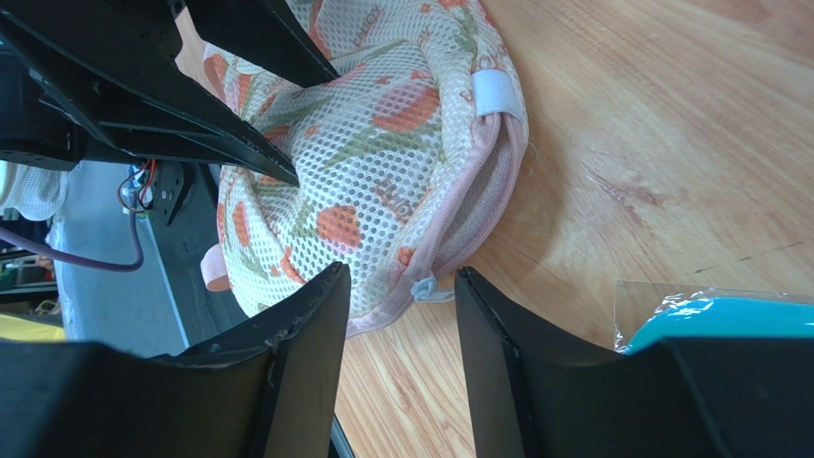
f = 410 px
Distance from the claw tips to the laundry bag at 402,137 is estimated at 53 mm.
